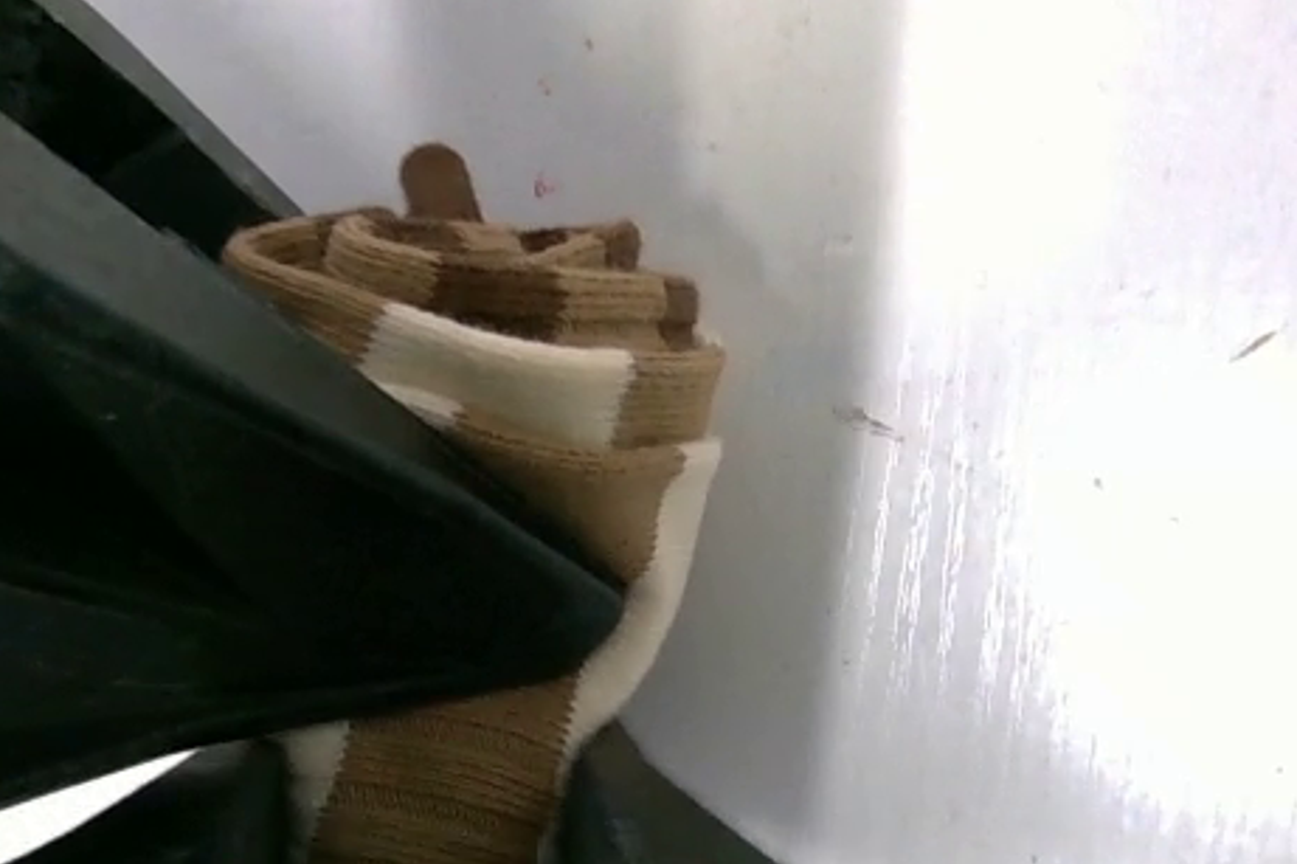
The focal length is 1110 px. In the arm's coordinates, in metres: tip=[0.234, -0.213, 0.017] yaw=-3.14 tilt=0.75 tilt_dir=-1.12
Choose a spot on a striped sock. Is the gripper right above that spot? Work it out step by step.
Striped sock: at (507, 350)
Going straight down, the gripper lands at: (471, 678)
Offset right in the image ≈ 0.022 m
Offset up in the image ≈ 0.048 m
Image right, in the arm's axes = (cos(yaw), sin(yaw)) = (cos(-3.14), sin(-3.14)) = (-1.000, -0.002)
Image up, in the arm's axes = (-sin(yaw), cos(yaw)) = (0.002, -1.000)
Move = offset right · image right + offset up · image up = 0.022 · (-1.000, -0.002) + 0.048 · (0.002, -1.000) = (-0.022, -0.048) m
New position = tip + move = (0.234, -0.213) + (-0.022, -0.048) = (0.212, -0.261) m
Length of the move = √((-0.022)² + (-0.048)²) = 0.053 m
Lined up (within 0.02 m)? 0.053 ≥ 0.02, so no
